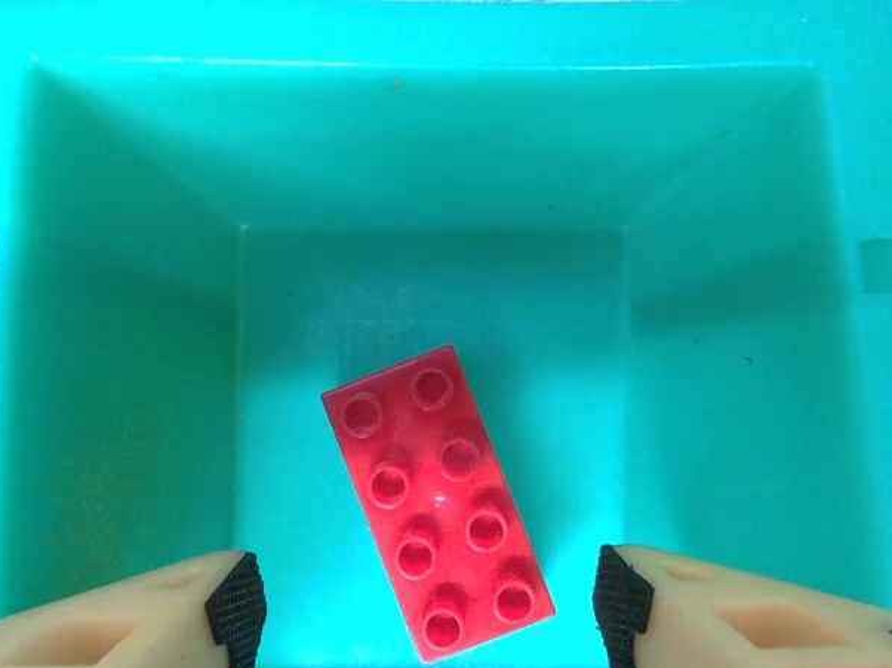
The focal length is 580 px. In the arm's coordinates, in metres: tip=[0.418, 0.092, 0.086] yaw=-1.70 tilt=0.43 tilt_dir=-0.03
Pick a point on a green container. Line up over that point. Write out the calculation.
Green container: at (225, 208)
Where the gripper would land: (435, 512)
Offset right in the picture ~ -0.052 m
Offset up in the picture ~ 0.074 m
Picture right, in the arm's axes = (cos(yaw), sin(yaw)) = (cos(-1.70), sin(-1.70)) = (-0.129, -0.992)
Picture up, in the arm's axes = (-sin(yaw), cos(yaw)) = (0.992, -0.129)
Move = offset right * picture right + offset up * picture up = -0.052 * (-0.129, -0.992) + 0.074 * (0.992, -0.129) = (0.080, 0.042) m
Goal = tip + move = (0.418, 0.092) + (0.080, 0.042) = (0.498, 0.134) m
Distance to move = sqrt(0.080**2 + 0.042**2) = 0.090 m
Already lined up (within 0.02 m)? 0.090 >= 0.02, so no
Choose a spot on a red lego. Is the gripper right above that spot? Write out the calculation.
Red lego: at (455, 548)
Where the gripper would land: (435, 512)
Offset right in the picture ~ 0.004 m
Offset up in the picture ~ -0.008 m
Picture right, in the arm's axes = (cos(yaw), sin(yaw)) = (cos(-1.70), sin(-1.70)) = (-0.129, -0.992)
Picture up, in the arm's axes = (-sin(yaw), cos(yaw)) = (0.992, -0.129)
Move = offset right * picture right + offset up * picture up = 0.004 * (-0.129, -0.992) + (-0.008) * (0.992, -0.129) = (-0.008, -0.003) m
Goal = tip + move = (0.418, 0.092) + (-0.008, -0.003) = (0.410, 0.089) m
Distance to move = sqrt((-0.008)**2 + (-0.003)**2) = 0.009 m
Lined up (within 0.02 m)? 0.009 < 0.02, so yes
